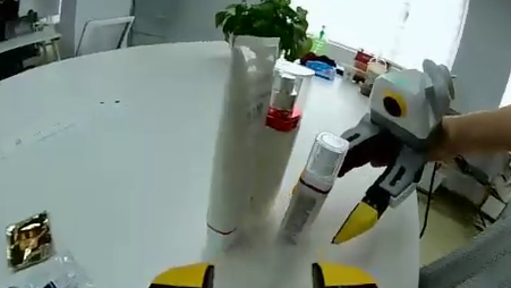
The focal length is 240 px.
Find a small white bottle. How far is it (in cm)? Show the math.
Position in the image: (317, 178)
Endpoints: (298, 182), (326, 194)
Apparent size = sqrt((326 - 298)^2 + (194 - 182)^2) = 30 px
Real size ≈ 2.6 cm
Depth = focal length * real size / apparent size = 240 * 2.6 / 30 = 20.8 cm
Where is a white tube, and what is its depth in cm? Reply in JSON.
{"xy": [255, 54], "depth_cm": 12.6}
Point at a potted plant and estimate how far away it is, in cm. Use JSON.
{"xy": [272, 17], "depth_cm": 75.3}
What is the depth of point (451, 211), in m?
1.754
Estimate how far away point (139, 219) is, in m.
0.224
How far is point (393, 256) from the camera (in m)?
0.246
